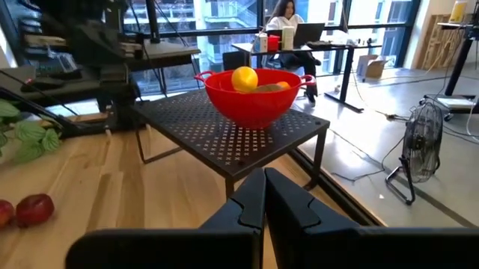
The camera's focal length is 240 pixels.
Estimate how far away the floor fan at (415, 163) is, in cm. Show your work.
True size ≈ 66.3 cm
Edge pixels: (402, 199), (436, 106)
Size in pixels = √((436 - 402)² + (199 - 106)²) = 99 px
Distance from the camera = focal length × true size / size in pixels = 240 × 66.3 / 99 = 160.7 cm
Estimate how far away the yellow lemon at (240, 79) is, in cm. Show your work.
True size ≈ 4.1 cm
Edge pixels: (231, 79), (257, 79)
Size in pixels = 257 - 231 = 26 px
Distance from the camera = focal length × true size / size in pixels = 240 × 4.1 / 26 = 37.8 cm
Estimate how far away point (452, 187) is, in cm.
172.5
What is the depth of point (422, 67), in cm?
475.0
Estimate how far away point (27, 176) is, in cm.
50.6
